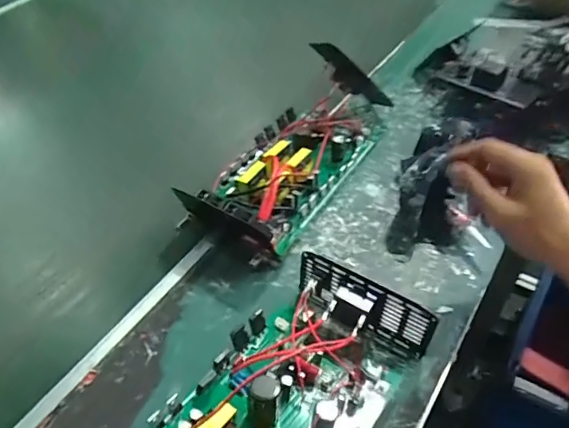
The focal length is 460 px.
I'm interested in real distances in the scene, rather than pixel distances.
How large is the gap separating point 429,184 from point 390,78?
0.31 meters

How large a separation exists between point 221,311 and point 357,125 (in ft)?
1.04

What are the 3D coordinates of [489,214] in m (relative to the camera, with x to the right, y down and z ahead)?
(0.173, 0.000, 0.392)

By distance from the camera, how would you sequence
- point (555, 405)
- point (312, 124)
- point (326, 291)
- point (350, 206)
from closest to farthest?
1. point (326, 291)
2. point (350, 206)
3. point (312, 124)
4. point (555, 405)

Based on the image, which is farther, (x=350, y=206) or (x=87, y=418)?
(x=350, y=206)

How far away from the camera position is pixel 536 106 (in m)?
0.63

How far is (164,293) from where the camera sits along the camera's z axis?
482mm

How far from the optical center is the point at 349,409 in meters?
0.36

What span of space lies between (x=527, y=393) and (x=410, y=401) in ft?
2.32

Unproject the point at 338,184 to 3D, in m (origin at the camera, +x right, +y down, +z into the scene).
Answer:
(0.065, -0.035, 0.561)

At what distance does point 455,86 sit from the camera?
661 mm

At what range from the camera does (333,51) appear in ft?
2.00

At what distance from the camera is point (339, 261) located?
1.663ft

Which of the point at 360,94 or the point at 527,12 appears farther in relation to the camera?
the point at 527,12

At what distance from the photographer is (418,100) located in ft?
2.31

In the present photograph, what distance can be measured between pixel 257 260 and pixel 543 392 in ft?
2.64

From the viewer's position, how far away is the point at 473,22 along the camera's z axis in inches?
31.15

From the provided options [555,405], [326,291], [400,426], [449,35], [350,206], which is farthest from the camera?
[555,405]

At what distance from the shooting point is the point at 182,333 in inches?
17.62

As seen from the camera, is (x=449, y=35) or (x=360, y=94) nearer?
(x=360, y=94)

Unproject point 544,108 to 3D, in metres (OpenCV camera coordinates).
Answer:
(0.354, -0.143, 0.633)

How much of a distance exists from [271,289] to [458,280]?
0.20 meters

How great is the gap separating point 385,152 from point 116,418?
43.8 centimetres
